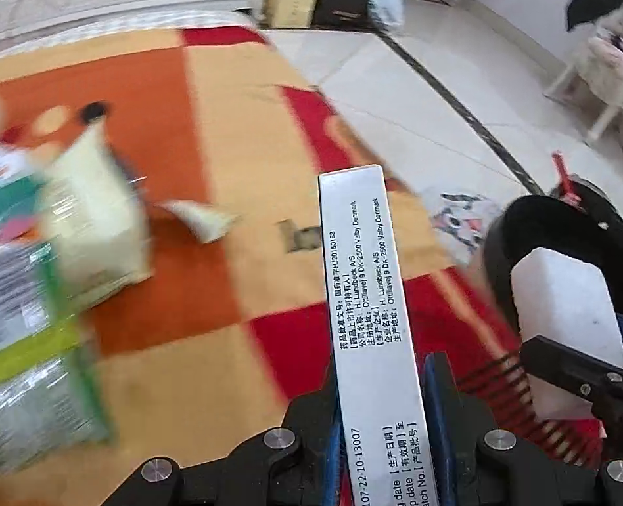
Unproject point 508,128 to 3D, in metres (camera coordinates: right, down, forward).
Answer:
(0.810, -0.537, 1.502)

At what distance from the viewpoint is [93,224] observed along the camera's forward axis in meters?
0.182

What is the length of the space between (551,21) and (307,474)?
3.098 meters

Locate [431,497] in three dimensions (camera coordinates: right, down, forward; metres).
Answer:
(0.024, 0.053, 0.073)

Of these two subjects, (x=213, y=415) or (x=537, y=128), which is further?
(x=537, y=128)

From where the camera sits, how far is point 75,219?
0.179 m

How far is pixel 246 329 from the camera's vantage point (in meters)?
0.213

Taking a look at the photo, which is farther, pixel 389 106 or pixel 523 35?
pixel 523 35

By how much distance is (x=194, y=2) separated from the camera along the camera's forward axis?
4.704 feet

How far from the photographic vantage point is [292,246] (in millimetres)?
252

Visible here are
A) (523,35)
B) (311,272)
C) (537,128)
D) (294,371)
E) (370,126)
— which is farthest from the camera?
(523,35)

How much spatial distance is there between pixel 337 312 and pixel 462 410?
1.55 inches

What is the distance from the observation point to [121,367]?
185 mm

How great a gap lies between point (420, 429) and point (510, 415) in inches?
6.44

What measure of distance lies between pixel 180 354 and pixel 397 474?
14.7 cm

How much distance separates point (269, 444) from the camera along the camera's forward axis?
0.252ft

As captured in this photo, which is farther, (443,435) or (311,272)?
(311,272)

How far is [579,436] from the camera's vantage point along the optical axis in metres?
0.200

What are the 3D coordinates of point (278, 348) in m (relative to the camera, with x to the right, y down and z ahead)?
(-0.018, 0.050, 0.208)

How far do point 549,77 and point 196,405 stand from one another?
111.33 inches

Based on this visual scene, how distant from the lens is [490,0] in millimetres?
2538

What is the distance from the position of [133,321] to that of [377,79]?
1.506 m

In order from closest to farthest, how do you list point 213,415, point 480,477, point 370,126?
point 480,477 < point 213,415 < point 370,126
